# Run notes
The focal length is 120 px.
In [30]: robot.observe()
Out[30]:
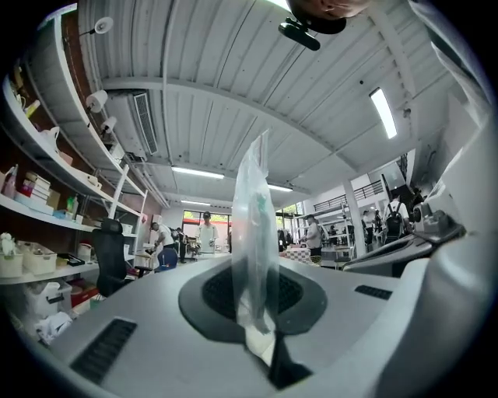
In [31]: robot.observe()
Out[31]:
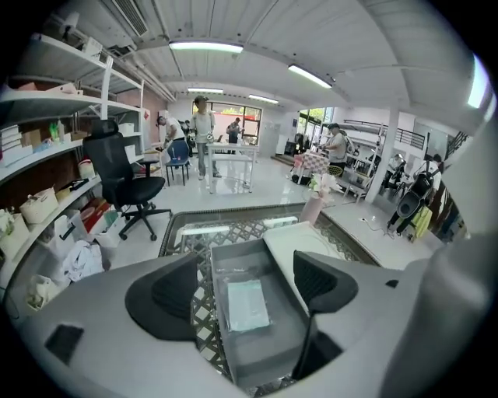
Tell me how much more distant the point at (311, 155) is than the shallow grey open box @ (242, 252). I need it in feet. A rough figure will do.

7

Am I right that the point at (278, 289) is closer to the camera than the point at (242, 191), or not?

Yes

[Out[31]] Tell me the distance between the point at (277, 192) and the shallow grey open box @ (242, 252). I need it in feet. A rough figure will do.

7

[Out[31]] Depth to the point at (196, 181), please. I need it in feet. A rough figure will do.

8

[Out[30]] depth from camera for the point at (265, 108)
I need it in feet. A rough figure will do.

5

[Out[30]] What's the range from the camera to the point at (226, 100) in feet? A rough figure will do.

4

